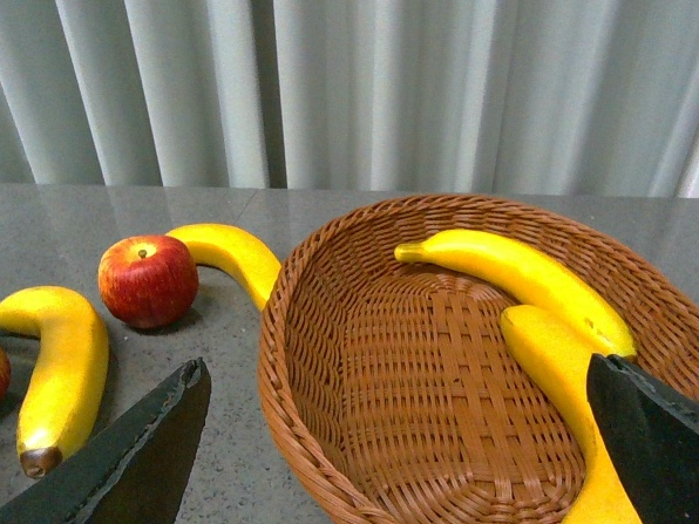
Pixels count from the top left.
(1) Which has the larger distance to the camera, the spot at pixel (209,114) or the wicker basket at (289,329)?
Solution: the spot at pixel (209,114)
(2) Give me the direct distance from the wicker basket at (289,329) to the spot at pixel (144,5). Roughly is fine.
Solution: 0.47 meters
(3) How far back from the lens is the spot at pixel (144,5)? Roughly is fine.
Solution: 0.53 meters
